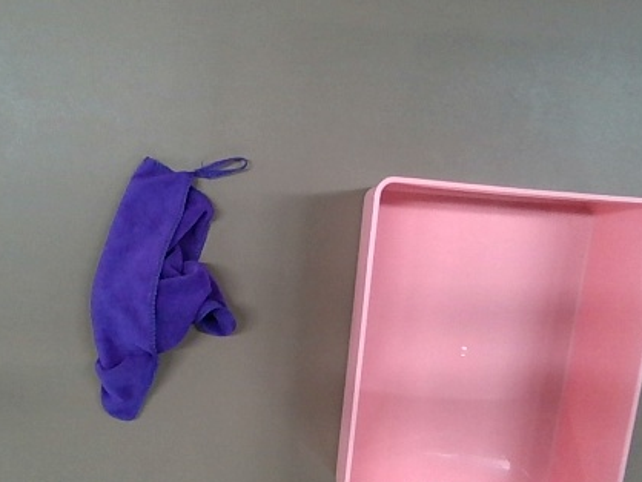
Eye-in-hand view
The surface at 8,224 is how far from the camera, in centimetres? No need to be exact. 53 centimetres
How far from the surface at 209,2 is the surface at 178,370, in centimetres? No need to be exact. 34 centimetres
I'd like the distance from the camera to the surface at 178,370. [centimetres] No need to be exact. 56 centimetres
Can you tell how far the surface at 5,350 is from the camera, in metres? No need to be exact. 0.55 metres
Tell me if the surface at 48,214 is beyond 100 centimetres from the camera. no
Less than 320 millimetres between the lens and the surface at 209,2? no
